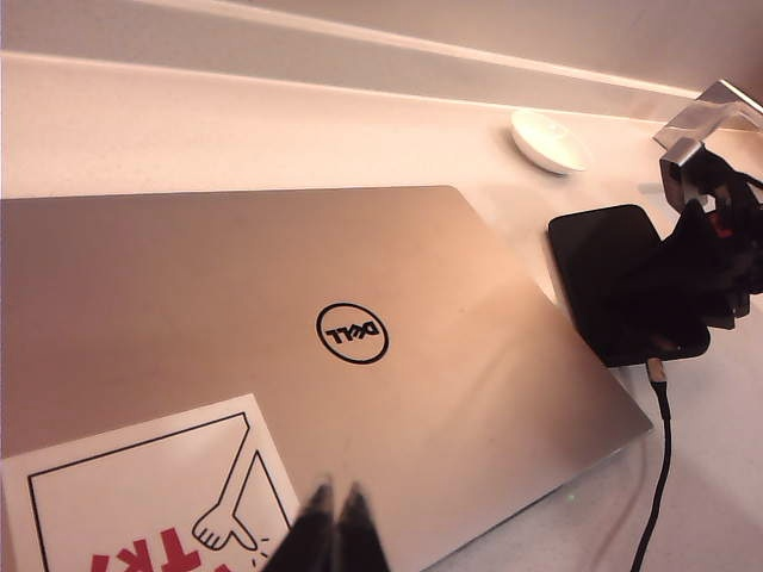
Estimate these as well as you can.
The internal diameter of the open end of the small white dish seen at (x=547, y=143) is 3.6 in.
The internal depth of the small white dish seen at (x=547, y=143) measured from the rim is 0.5 in.
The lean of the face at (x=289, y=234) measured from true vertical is 89°.
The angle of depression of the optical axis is 41°.
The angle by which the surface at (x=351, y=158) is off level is 0°.
